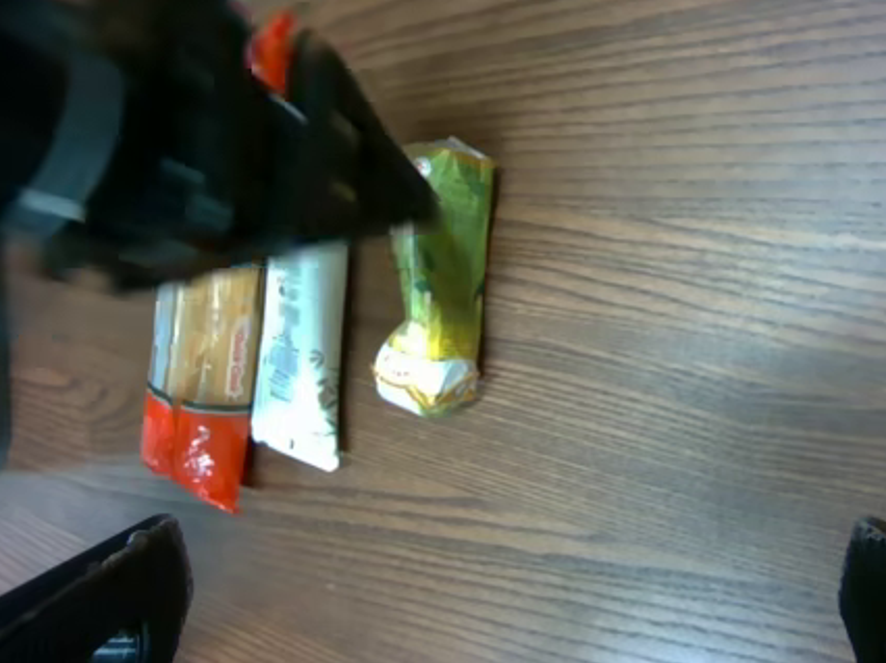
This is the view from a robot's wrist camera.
fingertip distance (the packet) ... 24.9 cm.
